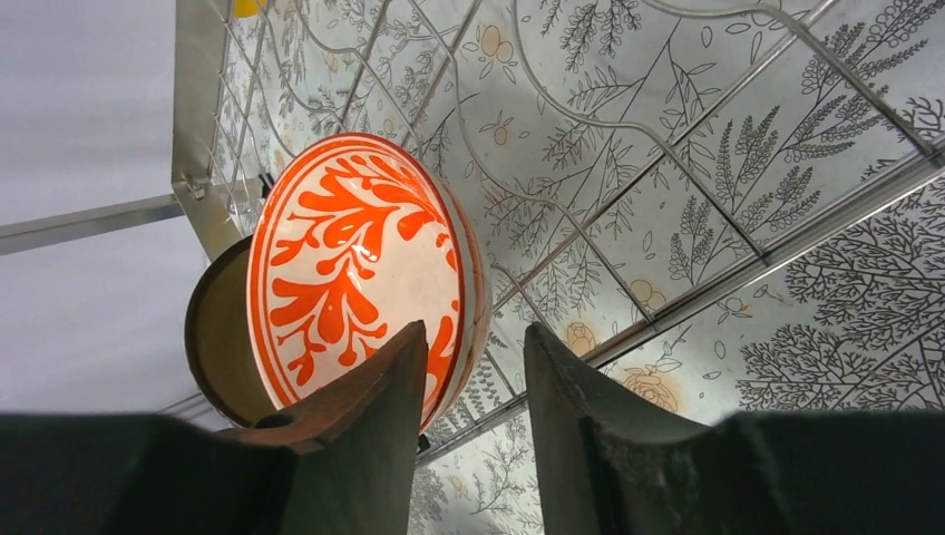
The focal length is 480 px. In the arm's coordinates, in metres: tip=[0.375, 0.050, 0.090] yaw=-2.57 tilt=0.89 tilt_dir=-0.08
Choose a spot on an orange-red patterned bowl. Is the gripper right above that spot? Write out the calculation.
Orange-red patterned bowl: at (366, 256)
Spot straight below the gripper: (474, 332)
Gap right in the picture ≈ -0.079 m
Gap up in the picture ≈ 0.001 m
Picture right, in the arm's axes = (cos(yaw), sin(yaw)) = (cos(-2.57), sin(-2.57)) = (-0.841, -0.541)
Picture up, in the arm's axes = (-sin(yaw), cos(yaw)) = (0.541, -0.841)
Move = gap right × picture right + gap up × picture up = -0.079 × (-0.841, -0.541) + 0.001 × (0.541, -0.841) = (0.067, 0.042) m
New position = tip + move = (0.375, 0.050) + (0.067, 0.042) = (0.442, 0.092) m
Length of the move = √(0.067² + 0.042²) = 0.079 m
Lined up (within 0.02 m)? 0.079 ≥ 0.02, so no
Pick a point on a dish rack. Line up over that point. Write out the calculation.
Dish rack: at (221, 200)
Spot straight below the gripper: (474, 332)
Gap right in the picture ≈ -0.331 m
Gap up in the picture ≈ -0.018 m (as if seen from straight overhead; perspective puts the point's pixel above the landing spot)
Picture right, in the arm's axes = (cos(yaw), sin(yaw)) = (cos(-2.57), sin(-2.57)) = (-0.841, -0.541)
Picture up, in the arm's axes = (-sin(yaw), cos(yaw)) = (0.541, -0.841)
Move = gap right × picture right + gap up × picture up = -0.331 × (-0.841, -0.541) + (-0.018) × (0.541, -0.841) = (0.269, 0.194) m
New position = tip + move = (0.375, 0.050) + (0.269, 0.194) = (0.644, 0.244) m
Length of the move = √(0.269² + 0.194²) = 0.332 m
Lined up before the move (within 0.02 m)? 0.332 ≥ 0.02, so no
